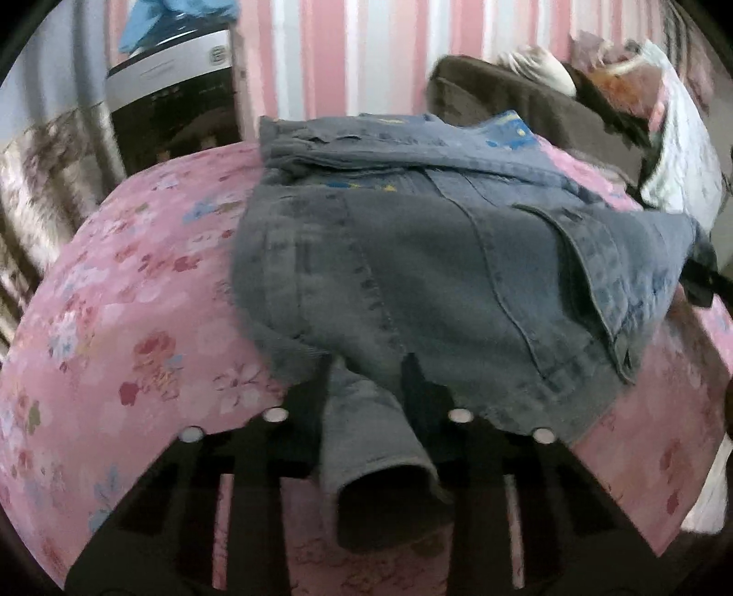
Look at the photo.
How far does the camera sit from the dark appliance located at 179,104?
I'd say 44.5cm.
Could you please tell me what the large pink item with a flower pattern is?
A floral bedspread or cloth
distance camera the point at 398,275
15.8cm.
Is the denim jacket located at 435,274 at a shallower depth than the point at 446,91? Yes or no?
Yes
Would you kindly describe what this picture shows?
A robot gripper is in front of a greyish-blue denim garment spread out on a pink floral surface, with a striped backdrop and other household items behind it.
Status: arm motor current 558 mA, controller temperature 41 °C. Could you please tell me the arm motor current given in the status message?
The arm motor current is 558 mA.
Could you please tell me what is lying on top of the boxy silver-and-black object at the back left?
A piece of blue fabric
